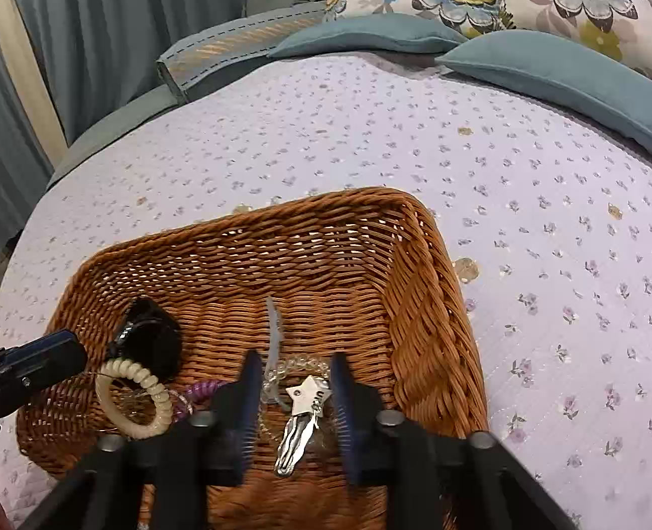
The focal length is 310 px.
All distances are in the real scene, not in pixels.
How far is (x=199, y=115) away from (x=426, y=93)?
0.54 metres

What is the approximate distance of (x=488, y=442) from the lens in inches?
2.53

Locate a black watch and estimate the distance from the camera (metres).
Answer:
[149,333], 0.163 metres

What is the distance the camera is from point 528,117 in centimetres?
35.5

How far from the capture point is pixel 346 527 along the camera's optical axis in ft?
0.25

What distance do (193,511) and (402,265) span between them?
0.16 metres

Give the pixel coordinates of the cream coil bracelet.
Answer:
(131,399)

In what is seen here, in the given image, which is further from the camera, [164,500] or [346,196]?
[346,196]

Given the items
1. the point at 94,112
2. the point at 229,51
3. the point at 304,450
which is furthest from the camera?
the point at 94,112

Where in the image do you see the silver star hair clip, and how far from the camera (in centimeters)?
(300,414), 14.1 centimeters

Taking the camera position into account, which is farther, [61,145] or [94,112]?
[94,112]

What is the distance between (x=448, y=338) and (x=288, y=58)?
41.35 inches

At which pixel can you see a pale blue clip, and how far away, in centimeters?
(273, 328), 17.7 centimeters

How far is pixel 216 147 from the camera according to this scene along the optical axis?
1.530 feet

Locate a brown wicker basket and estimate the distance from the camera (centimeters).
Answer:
(247, 218), 20.1 centimeters

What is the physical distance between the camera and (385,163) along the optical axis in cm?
34.2

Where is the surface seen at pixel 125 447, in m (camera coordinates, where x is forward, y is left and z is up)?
(0.056, 0.050, -0.046)

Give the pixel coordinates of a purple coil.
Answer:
(197, 393)

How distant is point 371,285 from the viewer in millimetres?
208

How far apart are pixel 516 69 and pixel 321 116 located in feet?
1.20

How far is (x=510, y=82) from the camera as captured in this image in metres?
0.40

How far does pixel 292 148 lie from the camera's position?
1.312ft

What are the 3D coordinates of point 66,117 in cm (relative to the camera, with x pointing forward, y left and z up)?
(126.0, 159.3, 97.8)
